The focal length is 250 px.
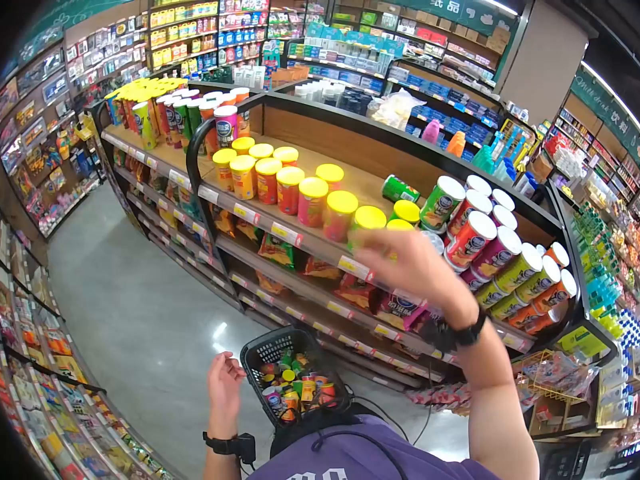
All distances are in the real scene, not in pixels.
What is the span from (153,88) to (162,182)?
53.5 centimetres

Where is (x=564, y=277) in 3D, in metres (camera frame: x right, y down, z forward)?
(0.574, 0.090, 0.356)

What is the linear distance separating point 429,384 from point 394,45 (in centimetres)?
368.2

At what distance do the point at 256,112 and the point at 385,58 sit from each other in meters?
2.173

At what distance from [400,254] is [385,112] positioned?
2.262 feet

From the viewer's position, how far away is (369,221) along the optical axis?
53.2cm

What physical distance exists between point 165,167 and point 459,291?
102.9 cm

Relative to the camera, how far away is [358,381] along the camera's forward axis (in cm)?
145.4

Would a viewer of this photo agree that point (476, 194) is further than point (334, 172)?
No

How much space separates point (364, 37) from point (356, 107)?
2.733 meters

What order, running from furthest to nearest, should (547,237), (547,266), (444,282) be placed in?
(547,237), (547,266), (444,282)

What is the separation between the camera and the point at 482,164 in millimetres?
789

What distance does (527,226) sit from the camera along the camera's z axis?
0.629 m

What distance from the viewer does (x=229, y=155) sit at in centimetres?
64.6

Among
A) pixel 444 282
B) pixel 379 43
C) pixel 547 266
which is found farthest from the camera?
pixel 379 43

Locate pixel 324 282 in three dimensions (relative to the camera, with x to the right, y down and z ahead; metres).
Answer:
(0.015, 0.145, 0.838)

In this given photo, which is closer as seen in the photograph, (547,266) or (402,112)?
(547,266)

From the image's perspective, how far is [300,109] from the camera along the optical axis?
0.842m

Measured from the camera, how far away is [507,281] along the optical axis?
17.24 inches

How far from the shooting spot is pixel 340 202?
562 millimetres

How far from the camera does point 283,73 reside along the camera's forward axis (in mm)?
961

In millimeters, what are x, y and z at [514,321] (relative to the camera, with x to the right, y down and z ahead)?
(539, 230, 498)

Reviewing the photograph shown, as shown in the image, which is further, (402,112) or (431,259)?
(402,112)
